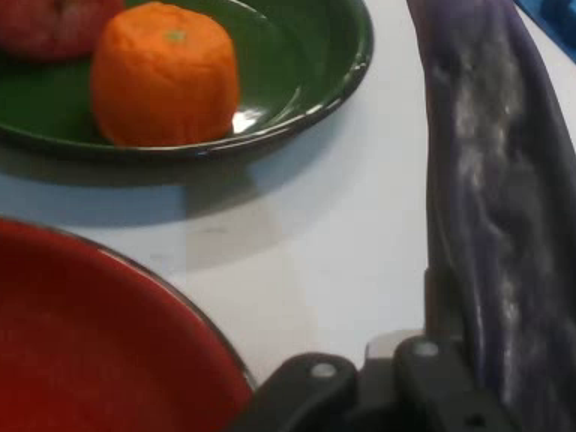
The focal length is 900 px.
- Pick the farther one: the red plate at x=8, y=372 or the eggplant at x=497, y=192.
- The red plate.
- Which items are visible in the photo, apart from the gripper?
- An eggplant, an orange fruit, a reddish fruit, a green dish, a red dish and part of a blue object
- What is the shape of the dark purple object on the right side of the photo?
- Long and roughly cylindrical
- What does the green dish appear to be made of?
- Enamel-coated metal, seemingly
